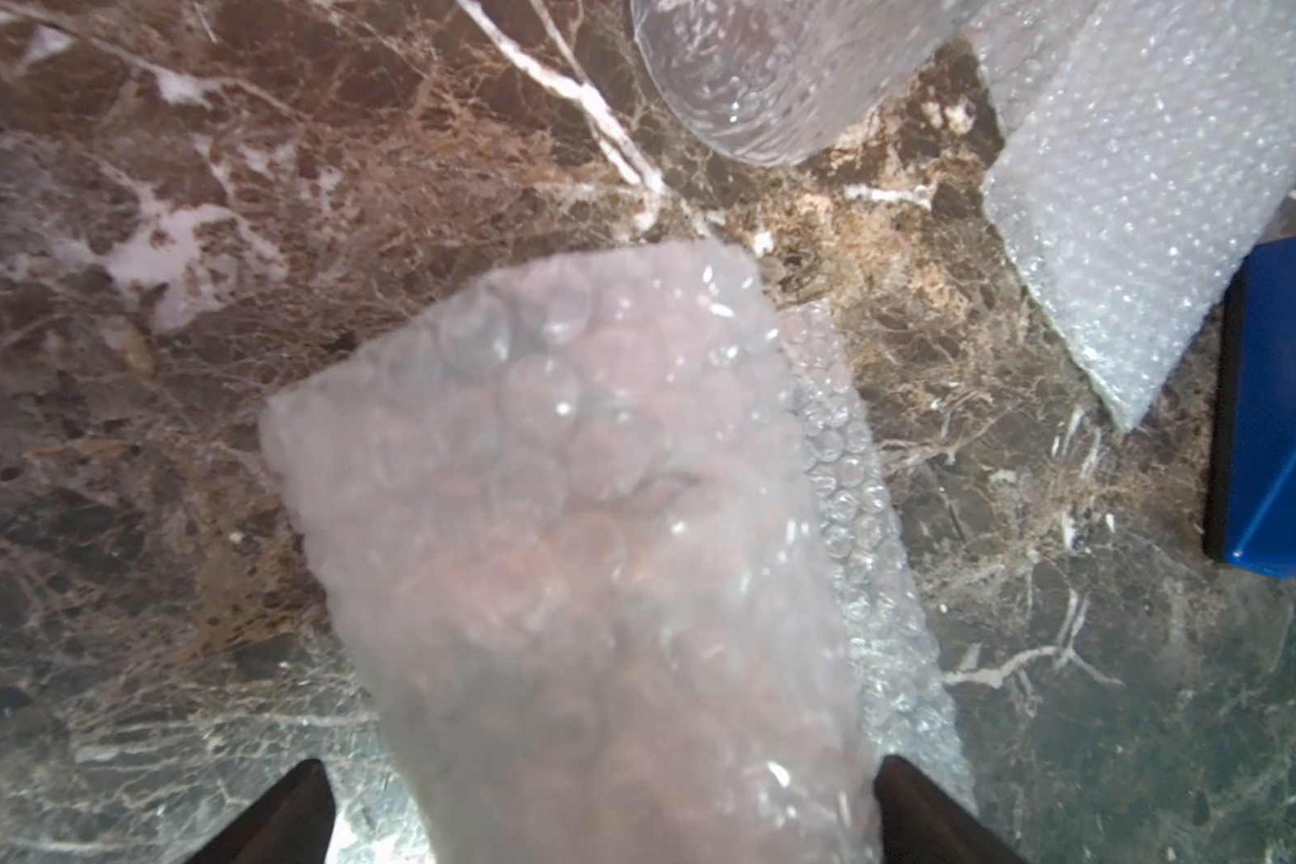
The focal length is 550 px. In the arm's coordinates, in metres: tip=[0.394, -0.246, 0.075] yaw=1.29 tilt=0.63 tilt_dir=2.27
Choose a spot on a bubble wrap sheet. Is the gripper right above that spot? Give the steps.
Bubble wrap sheet: pixel (1174, 107)
Spot straight below the gripper: (515, 683)
Gap right in the image ≈ 0.287 m
Gap up in the image ≈ 0.207 m
Image right, in the arm's axes = (cos(yaw), sin(yaw)) = (cos(1.29), sin(1.29)) = (0.277, 0.961)
Image up, in the arm's axes = (-sin(yaw), cos(yaw)) = (-0.961, 0.277)
Move = gap right * image right + gap up * image up = 0.287 * (0.277, 0.961) + 0.207 * (-0.961, 0.277) = (-0.119, 0.333) m
New position = tip + move = (0.394, -0.246) + (-0.119, 0.333) = (0.275, 0.087) m
Distance to move = sqrt((-0.119)^2 + 0.333^2) = 0.354 m
Lined up (within 0.02 m)? 0.354 >= 0.02, so no
